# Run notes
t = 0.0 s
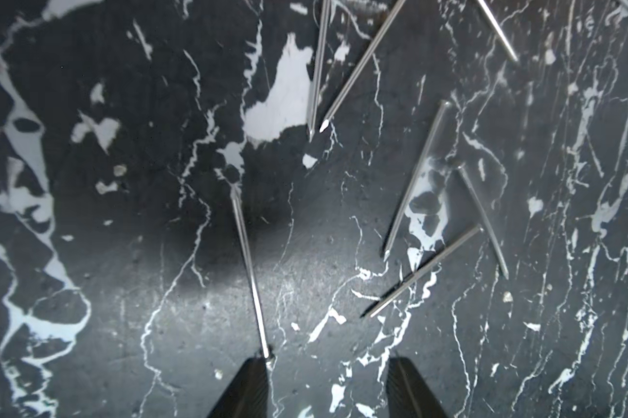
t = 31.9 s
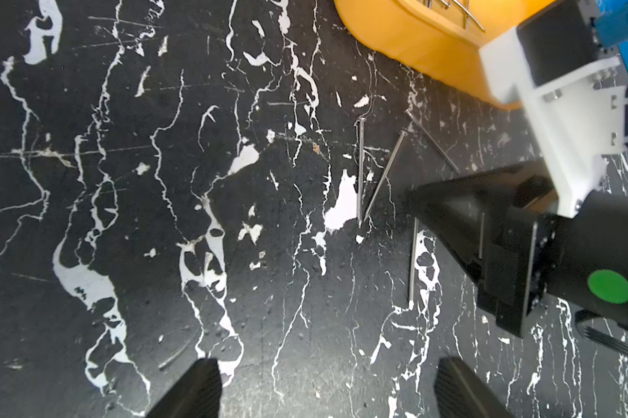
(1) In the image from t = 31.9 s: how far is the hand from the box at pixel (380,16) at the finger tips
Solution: 19.6 centimetres
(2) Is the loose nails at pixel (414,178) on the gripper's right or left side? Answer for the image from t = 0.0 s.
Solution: Right
